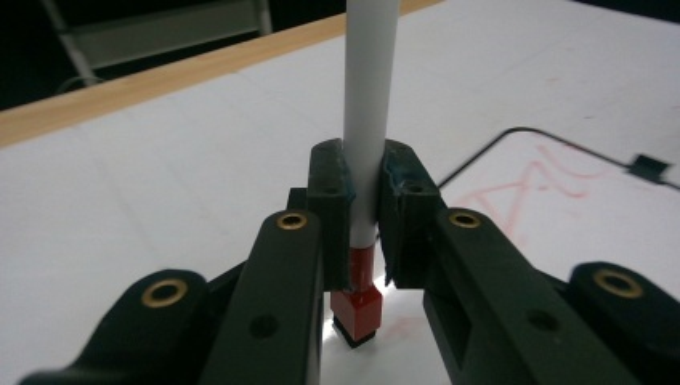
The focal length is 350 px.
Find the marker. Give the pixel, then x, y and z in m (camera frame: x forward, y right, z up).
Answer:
(369,103), at (0.090, 0.008, 0.023)

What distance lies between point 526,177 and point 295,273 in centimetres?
16.9

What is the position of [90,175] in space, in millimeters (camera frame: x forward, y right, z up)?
(197, -142, 10)

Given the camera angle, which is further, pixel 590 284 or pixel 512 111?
pixel 512 111

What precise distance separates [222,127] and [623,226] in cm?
23.1

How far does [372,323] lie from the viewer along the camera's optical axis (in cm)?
11.1

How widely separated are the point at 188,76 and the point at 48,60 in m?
1.312

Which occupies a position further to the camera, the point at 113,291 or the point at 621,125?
the point at 621,125

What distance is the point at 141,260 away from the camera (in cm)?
15.5

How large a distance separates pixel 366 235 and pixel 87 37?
5.105 ft

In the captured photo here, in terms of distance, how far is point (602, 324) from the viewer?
0.185 feet

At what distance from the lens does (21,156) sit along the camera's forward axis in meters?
0.209

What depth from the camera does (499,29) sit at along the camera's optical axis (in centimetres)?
36.0

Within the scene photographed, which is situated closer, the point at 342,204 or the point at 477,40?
the point at 342,204

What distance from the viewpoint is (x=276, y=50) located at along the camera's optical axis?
0.370 meters

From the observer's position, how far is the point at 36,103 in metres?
0.290

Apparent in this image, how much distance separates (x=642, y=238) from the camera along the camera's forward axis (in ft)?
0.521

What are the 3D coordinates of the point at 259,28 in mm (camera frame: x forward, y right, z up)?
(1567, -367, 745)
